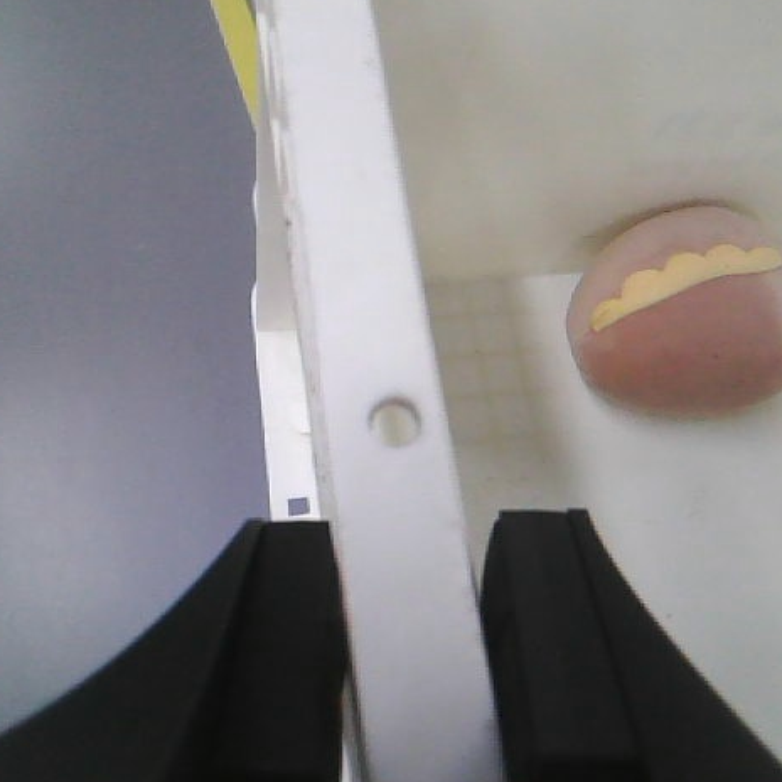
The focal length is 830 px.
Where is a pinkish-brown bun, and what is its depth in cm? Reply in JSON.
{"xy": [680, 344], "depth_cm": 30.1}
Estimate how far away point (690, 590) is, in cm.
31.6
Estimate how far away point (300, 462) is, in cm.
33.1
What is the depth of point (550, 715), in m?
0.072
